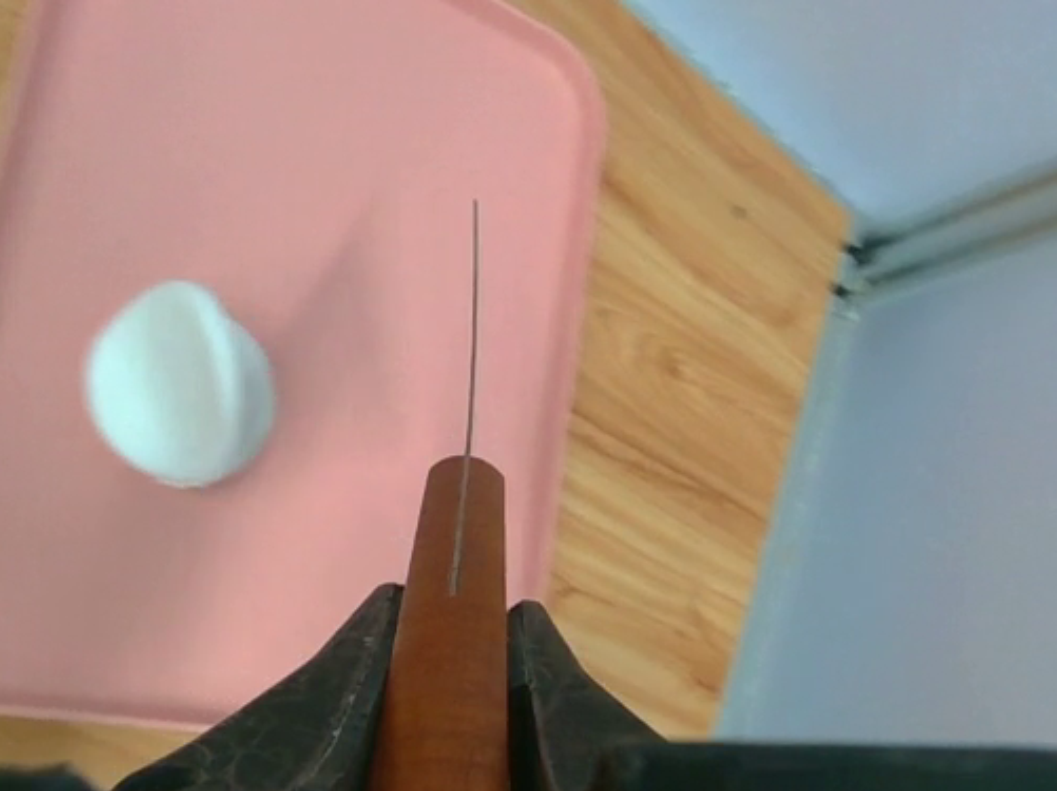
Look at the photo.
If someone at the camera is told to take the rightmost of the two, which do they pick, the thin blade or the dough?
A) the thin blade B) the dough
A) the thin blade
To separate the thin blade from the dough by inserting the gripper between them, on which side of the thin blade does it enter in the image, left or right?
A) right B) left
B) left
